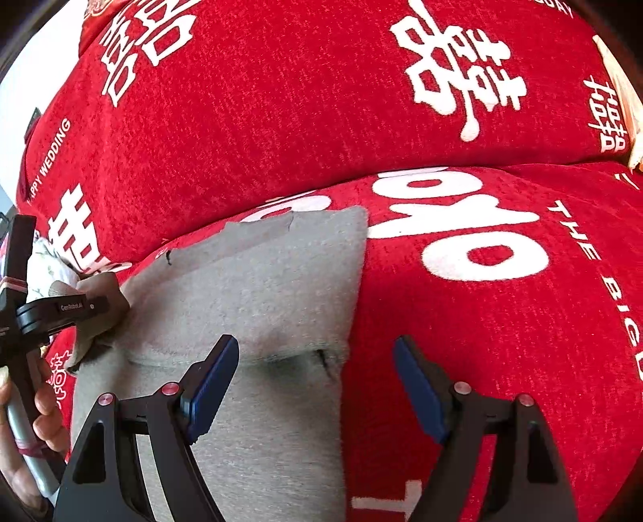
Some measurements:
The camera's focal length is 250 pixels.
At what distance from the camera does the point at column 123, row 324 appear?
10 inches

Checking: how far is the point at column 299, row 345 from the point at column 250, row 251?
6 inches

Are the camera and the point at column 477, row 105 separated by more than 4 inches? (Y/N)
Y

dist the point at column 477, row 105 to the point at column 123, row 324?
21 inches

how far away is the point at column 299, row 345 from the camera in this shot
6 inches

